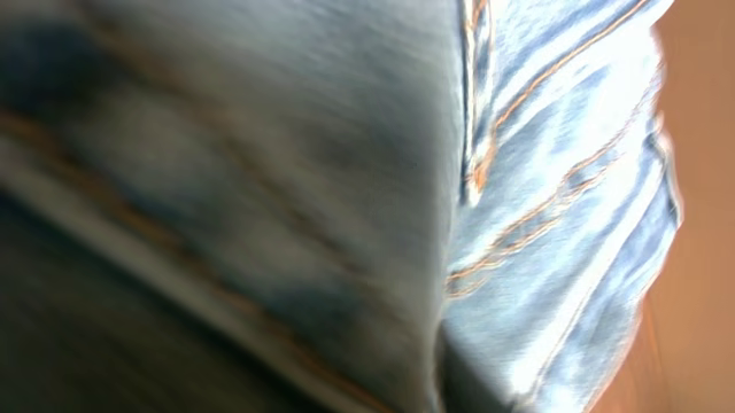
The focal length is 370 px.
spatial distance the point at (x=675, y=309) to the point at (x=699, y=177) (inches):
7.8
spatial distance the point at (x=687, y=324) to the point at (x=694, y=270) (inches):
3.9
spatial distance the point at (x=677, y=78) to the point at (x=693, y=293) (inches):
9.8
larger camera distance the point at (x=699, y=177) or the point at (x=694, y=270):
point at (x=694, y=270)
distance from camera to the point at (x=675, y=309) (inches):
16.0
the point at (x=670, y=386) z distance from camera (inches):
20.3
